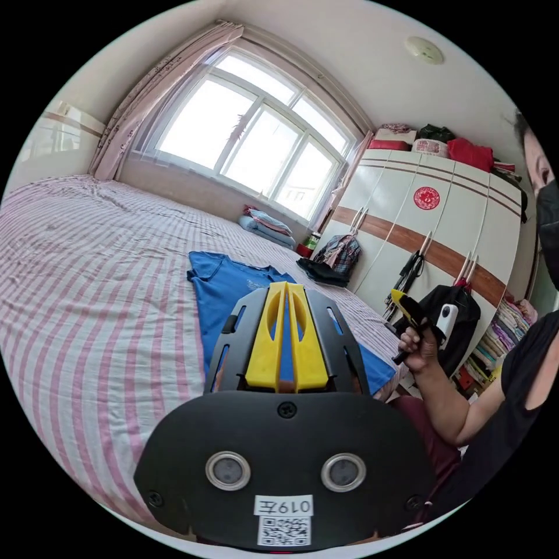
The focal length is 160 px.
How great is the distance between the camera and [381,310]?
3.143 meters

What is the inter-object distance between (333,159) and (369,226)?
10.032 ft

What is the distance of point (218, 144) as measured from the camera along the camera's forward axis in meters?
2.797

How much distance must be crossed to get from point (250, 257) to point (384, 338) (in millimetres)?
1553

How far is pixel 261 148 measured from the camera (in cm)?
346.5

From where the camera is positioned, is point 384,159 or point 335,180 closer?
point 384,159

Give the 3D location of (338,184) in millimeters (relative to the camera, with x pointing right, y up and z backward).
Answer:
(1973, 3434, -4920)

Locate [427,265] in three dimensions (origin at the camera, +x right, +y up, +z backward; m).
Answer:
(2.930, 0.346, -2.494)

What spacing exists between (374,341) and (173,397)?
1.354m

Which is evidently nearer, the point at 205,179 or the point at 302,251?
the point at 205,179

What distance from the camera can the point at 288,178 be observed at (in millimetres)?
4356

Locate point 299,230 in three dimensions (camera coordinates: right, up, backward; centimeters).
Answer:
(55.2, 162.9, -495.9)

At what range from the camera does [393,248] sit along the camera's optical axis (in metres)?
3.128

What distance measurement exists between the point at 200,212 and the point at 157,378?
10.586 feet

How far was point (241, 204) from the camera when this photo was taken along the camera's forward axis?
372.4cm

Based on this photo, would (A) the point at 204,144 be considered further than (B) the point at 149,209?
Yes

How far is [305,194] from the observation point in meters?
4.923

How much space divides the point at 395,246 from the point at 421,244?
2.000 ft

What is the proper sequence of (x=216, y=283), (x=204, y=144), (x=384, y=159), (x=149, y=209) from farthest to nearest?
1. (x=384, y=159)
2. (x=204, y=144)
3. (x=149, y=209)
4. (x=216, y=283)

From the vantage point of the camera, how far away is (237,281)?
1.039m

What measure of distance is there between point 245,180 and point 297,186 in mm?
1747

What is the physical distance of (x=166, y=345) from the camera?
40.8 cm

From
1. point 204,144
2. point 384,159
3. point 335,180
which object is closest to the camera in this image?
point 204,144
